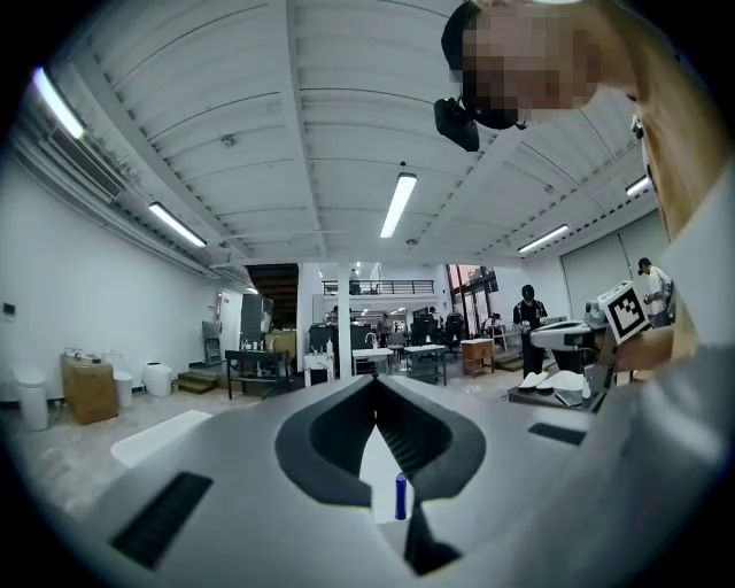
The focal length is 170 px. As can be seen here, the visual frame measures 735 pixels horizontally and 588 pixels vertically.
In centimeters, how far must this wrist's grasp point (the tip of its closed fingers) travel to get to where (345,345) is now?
317.0

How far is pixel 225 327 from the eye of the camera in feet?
12.653

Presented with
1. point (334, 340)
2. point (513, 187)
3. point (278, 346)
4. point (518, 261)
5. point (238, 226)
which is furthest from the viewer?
point (518, 261)

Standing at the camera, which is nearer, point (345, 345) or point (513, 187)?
point (513, 187)

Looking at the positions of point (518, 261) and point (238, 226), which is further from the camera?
point (518, 261)

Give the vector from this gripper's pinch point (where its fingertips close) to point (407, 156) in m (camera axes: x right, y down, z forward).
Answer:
(0.366, -1.478, 1.424)

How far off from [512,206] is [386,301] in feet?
11.772

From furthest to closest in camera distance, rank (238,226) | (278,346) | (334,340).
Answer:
(334,340), (278,346), (238,226)

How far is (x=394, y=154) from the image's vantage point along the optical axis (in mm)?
1511

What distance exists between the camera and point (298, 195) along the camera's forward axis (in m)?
1.991

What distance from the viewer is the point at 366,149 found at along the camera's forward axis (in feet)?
4.765

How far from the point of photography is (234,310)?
4193mm

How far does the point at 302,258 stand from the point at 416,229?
2275 mm

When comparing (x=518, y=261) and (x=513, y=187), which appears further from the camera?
(x=518, y=261)

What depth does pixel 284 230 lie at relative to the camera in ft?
8.870

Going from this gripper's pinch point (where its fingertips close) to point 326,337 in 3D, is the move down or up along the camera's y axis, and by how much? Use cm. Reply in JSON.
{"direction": "down", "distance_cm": 82.2}

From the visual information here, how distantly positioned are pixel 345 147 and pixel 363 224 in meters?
1.397

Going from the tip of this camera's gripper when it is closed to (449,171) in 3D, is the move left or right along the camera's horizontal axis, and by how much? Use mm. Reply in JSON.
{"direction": "right", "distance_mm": 907}

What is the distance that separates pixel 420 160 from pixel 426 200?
701 mm

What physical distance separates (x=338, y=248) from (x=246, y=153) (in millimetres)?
2393

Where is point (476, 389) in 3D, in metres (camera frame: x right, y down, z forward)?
(1.799, 1.680, 2.504)

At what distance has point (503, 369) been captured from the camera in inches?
125.52

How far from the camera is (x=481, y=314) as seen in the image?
4659mm

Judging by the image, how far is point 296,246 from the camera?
3273 millimetres

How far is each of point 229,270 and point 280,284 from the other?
1.396m

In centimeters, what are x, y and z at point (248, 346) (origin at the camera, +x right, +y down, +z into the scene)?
(-228.2, 100.3, 277.4)

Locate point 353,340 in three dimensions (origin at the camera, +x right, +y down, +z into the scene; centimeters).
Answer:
(-35.9, 94.9, 334.9)
